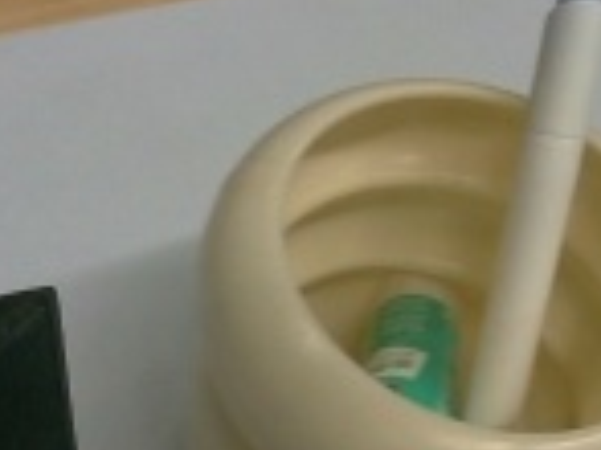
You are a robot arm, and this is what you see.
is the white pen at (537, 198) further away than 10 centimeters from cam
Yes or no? yes
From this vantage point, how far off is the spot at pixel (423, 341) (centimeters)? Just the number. 21.1
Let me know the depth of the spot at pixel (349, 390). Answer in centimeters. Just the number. 13.6
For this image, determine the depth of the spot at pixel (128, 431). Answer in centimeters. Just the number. 23.2
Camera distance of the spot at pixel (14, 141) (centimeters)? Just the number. 28.8
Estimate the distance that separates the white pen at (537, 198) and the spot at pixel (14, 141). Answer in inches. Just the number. 6.9
